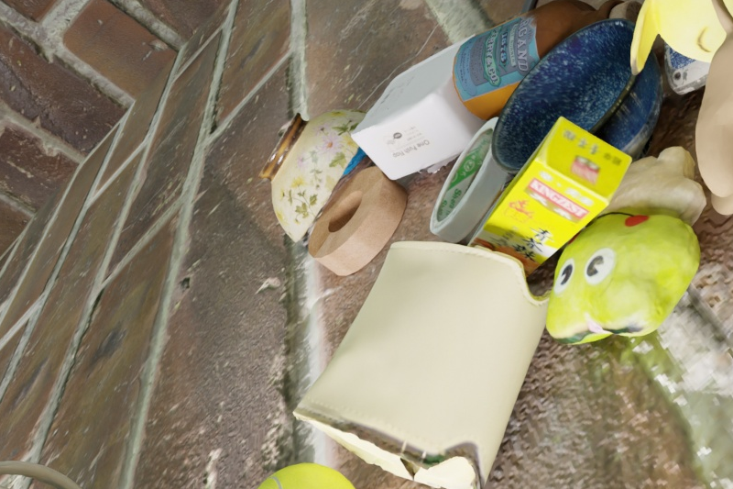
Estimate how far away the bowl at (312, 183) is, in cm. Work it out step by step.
Edge pixels: (360, 111), (285, 234)
True size ≈ 13.6 cm
Apparent size = √((360 - 285)² + (234 - 111)²) = 144 px
Focal length ≈ 840 px
Distance from the camera = focal length × true size / apparent size = 840 × 13.6 / 144 = 79.3 cm
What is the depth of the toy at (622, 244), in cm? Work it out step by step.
Edge pixels: (693, 161), (551, 337)
True size ≈ 11.4 cm
Apparent size = √((693 - 551)² + (337 - 161)²) = 226 px
Distance from the camera = focal length × true size / apparent size = 840 × 11.4 / 226 = 42.4 cm
